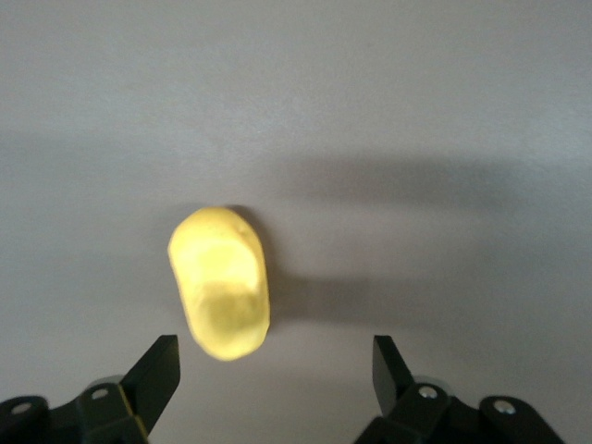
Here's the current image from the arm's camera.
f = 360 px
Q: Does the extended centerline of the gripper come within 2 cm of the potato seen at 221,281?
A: No.
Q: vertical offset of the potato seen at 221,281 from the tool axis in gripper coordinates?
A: 0.028 m up.
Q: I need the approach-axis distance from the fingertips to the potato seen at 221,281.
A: Approximately 0.036 m.
